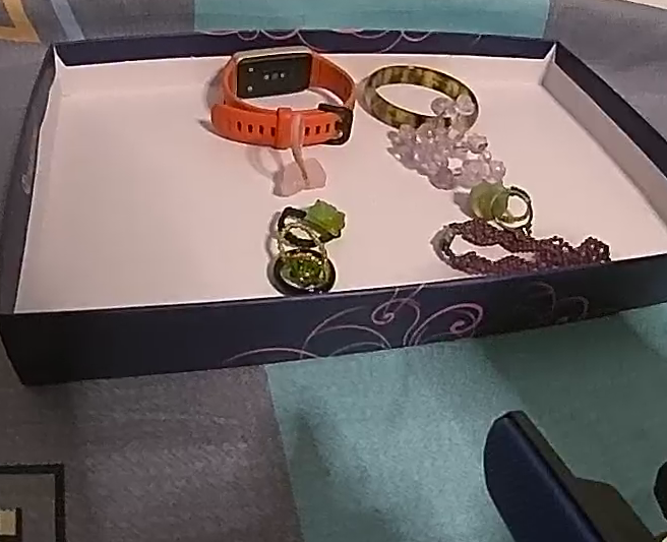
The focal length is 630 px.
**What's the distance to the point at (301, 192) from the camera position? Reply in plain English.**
About 258 mm.

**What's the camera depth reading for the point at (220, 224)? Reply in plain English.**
Looks like 237 mm.

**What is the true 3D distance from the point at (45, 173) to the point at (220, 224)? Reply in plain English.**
81 mm

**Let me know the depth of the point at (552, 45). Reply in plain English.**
357 mm from the camera.

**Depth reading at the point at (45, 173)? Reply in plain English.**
Somewhere near 241 mm.

